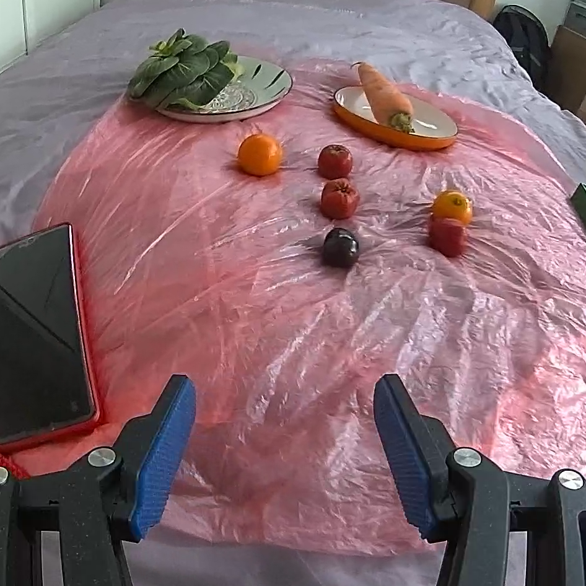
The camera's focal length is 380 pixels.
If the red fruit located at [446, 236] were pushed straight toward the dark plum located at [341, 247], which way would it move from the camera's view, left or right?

left

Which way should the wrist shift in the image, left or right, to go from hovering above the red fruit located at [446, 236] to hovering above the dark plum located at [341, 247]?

left

